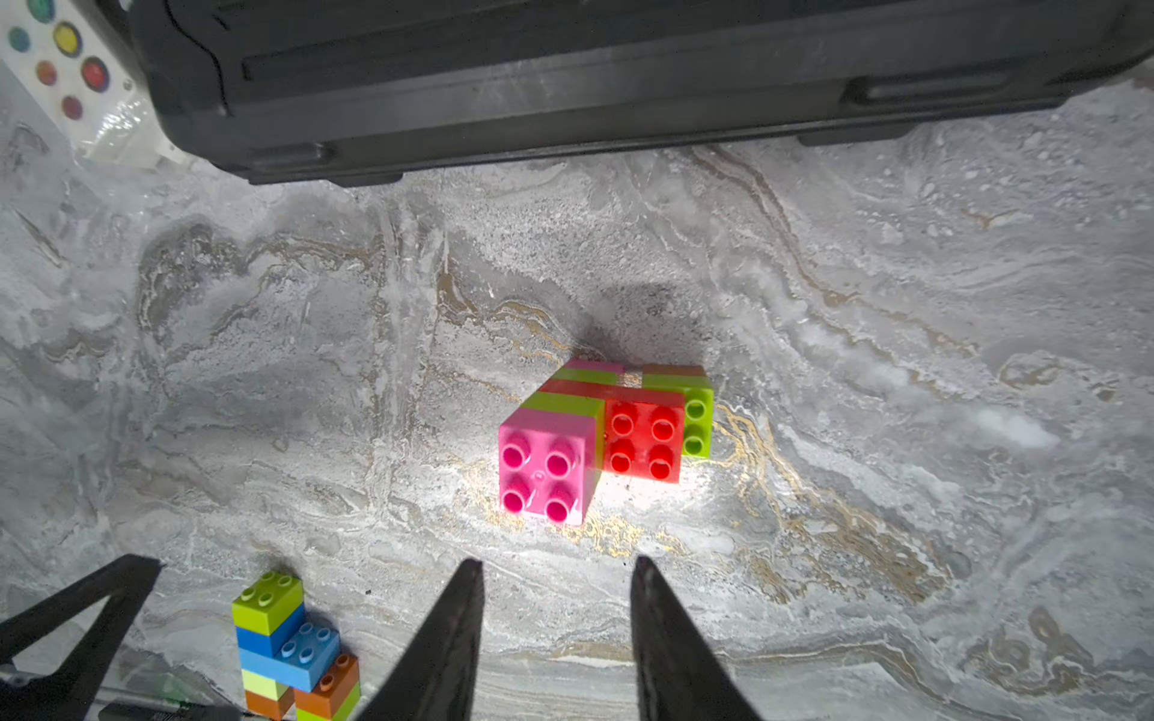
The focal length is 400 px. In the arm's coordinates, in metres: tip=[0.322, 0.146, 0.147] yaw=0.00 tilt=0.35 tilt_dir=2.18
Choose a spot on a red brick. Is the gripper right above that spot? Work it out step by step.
Red brick: pixel (642, 438)
Going straight down, the gripper lands at: (587, 490)
Error right in the image ~ 0.017 m
Error up in the image ~ 0.004 m
Image right, in the arm's axes = (cos(yaw), sin(yaw)) = (cos(0.00), sin(0.00)) = (1.000, 0.000)
Image up, in the arm's axes = (-sin(yaw), cos(yaw)) = (0.000, 1.000)
Move = error right * image right + error up * image up = 0.017 * (1.000, 0.000) + 0.004 * (0.000, 1.000) = (0.017, 0.004) m
Target = tip + move = (0.322, 0.146) + (0.017, 0.004) = (0.339, 0.150) m
Length of the move = sqrt(0.017**2 + 0.004**2) = 0.017 m
Lined up (within 0.02 m)? 0.017 < 0.02, so yes
